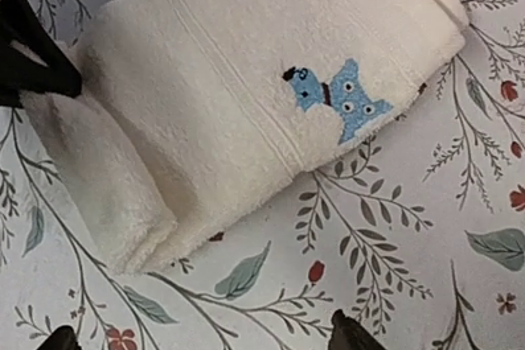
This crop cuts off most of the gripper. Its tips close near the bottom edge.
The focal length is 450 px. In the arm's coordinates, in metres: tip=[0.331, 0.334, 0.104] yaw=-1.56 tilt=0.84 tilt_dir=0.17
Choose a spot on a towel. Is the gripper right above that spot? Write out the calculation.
Towel: pixel (234, 75)
Going straight down, the gripper lands at: (245, 318)
Error right in the image ≈ 0.000 m
Error up in the image ≈ 0.111 m
Image right, in the arm's axes = (cos(yaw), sin(yaw)) = (cos(-1.56), sin(-1.56)) = (0.011, -1.000)
Image up, in the arm's axes = (-sin(yaw), cos(yaw)) = (1.000, 0.011)
Move = error right × image right + error up × image up = 0.000 × (0.011, -1.000) + 0.111 × (1.000, 0.011) = (0.111, 0.001) m
Goal = tip + move = (0.331, 0.334) + (0.111, 0.001) = (0.442, 0.335) m
Length of the move = √(0.111² + 0.001²) = 0.111 m
Lined up (within 0.02 m)? 0.111 ≥ 0.02, so no
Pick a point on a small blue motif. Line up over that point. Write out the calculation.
Small blue motif: pixel (344, 95)
Going straight down, the gripper lands at: (245, 318)
Error right in the image ≈ 0.050 m
Error up in the image ≈ 0.094 m
Image right, in the arm's axes = (cos(yaw), sin(yaw)) = (cos(-1.56), sin(-1.56)) = (0.011, -1.000)
Image up, in the arm's axes = (-sin(yaw), cos(yaw)) = (1.000, 0.011)
Move = error right × image right + error up × image up = 0.050 × (0.011, -1.000) + 0.094 × (1.000, 0.011) = (0.095, -0.049) m
Goal = tip + move = (0.331, 0.334) + (0.095, -0.049) = (0.426, 0.285) m
Length of the move = √(0.095² + (-0.049)²) = 0.107 m
Lined up before the move (within 0.02 m)? 0.107 ≥ 0.02, so no
